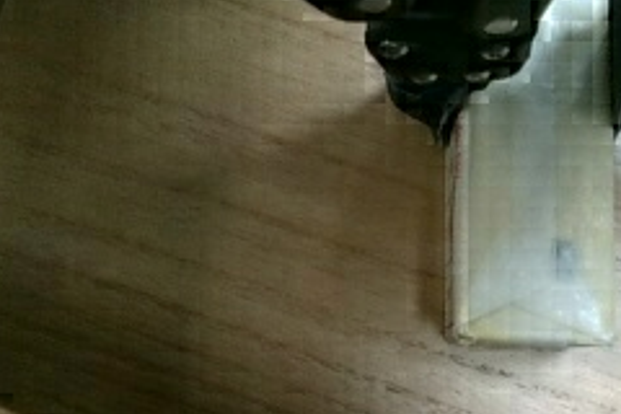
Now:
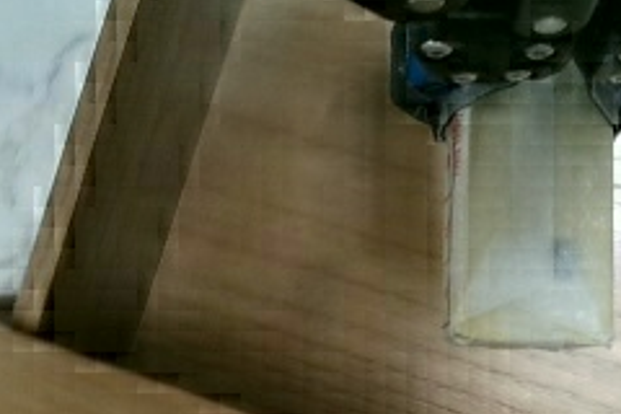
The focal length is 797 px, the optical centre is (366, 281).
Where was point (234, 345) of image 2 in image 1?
[56, 312]
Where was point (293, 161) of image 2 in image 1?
[171, 18]
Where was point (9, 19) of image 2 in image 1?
out of view
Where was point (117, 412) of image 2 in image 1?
out of view
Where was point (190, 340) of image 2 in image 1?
out of view
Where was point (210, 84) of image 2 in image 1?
out of view
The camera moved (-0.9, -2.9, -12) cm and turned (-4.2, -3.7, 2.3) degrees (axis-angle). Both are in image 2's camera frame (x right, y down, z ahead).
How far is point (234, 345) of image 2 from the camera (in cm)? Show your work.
In image 1: (56, 312)
Lens distortion: small
Corrected for the turn = (56, 312) rotated by (4.2, 3.7, -2.3) degrees = (114, 265)
Parallax in x = 114 − 234 = -120 px
Pixels from centre = 114 − 366 = -252 px
Depth = (focal length × move right − pixels from centre × move ahead) / parallax = (797 × (-0.9) − (-252) × (-12)) / (-120) = (-717.3 − 3024) / (-120) = -3741.3 / (-120) = 31.2 cm
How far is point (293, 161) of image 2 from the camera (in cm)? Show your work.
In image 1: (171, 18)
Lens distortion: small
Corrected for the turn = (171, 18) rotated by (4.2, 3.7, -2.3) degrees = (209, -37)
Parallax in y = -37 − 161 = -198 px
Pixels from centre = -37 − 281 = -318 px
Depth = (focal length × move down − pixels from centre × move ahead) / parallax = (797 × (-2.9) − (-318) × (-12)) / (-198) = (-2311.3 − 3816) / (-198) = -6127.3 / (-198) = 30.9 cm
